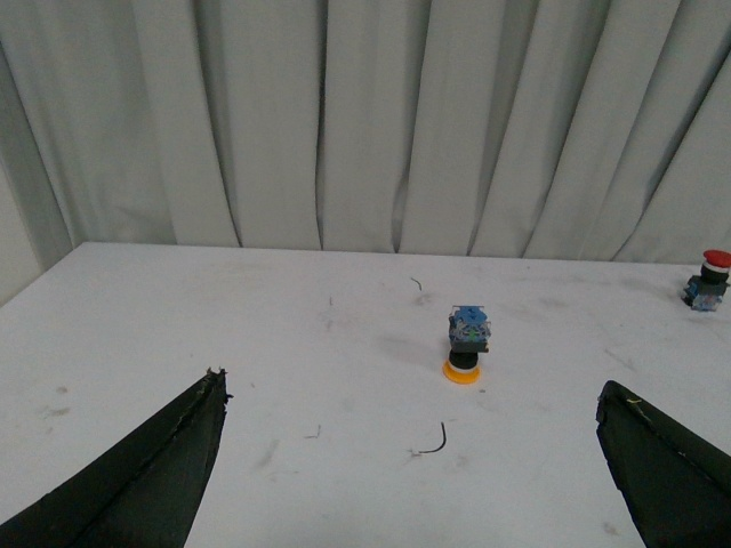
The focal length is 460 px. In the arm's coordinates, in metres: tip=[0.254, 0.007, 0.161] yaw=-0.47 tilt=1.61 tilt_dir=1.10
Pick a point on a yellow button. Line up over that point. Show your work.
Yellow button: at (467, 344)
Going straight down, the gripper lands: below the picture
Offset right in the picture ≈ 0.097 m
Offset up in the picture ≈ 0.279 m
Picture right, in the arm's axes = (cos(yaw), sin(yaw)) = (cos(-0.47), sin(-0.47)) = (0.892, -0.453)
Picture up, in the arm's axes = (-sin(yaw), cos(yaw)) = (0.453, 0.892)
Move = offset right × picture right + offset up × picture up = 0.097 × (0.892, -0.453) + 0.279 × (0.453, 0.892) = (0.213, 0.205) m
New position = tip + move = (0.254, 0.007) + (0.213, 0.205) = (0.467, 0.212) m
Length of the move = √(0.213² + 0.205²) = 0.296 m
Already lined up (within 0.02 m)? 0.296 ≥ 0.02, so no
